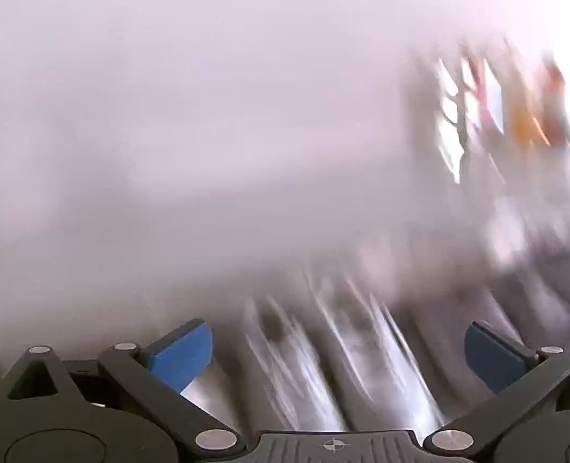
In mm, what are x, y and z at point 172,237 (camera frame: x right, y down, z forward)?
(-172, 8, 591)

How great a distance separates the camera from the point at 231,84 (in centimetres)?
54.8

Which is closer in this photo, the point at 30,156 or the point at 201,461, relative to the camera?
the point at 201,461

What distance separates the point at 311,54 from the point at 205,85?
0.534 feet

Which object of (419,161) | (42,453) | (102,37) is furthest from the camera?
(419,161)

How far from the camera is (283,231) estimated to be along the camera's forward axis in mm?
621

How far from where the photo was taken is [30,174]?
20.54 inches

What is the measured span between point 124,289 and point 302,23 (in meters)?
0.491

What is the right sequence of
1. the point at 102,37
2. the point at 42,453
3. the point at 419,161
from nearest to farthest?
the point at 42,453, the point at 102,37, the point at 419,161

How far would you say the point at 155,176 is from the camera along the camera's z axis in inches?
22.16

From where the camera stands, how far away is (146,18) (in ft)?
1.632

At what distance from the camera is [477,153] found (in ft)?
2.116

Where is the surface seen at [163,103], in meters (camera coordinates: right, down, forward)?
(-0.179, -0.183, 0.538)

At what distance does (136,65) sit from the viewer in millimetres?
515

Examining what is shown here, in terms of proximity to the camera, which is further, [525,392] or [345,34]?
[345,34]

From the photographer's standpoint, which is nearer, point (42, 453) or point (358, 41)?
point (42, 453)

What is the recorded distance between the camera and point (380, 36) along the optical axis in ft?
1.840

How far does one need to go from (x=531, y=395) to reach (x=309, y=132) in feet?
1.814

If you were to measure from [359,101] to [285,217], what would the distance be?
21.4 centimetres

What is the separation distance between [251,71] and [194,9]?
0.131 m

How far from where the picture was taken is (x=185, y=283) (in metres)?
0.611

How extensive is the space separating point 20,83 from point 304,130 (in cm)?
46.2

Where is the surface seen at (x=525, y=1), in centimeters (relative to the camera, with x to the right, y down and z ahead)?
(44.9, -45.7, 57.1)
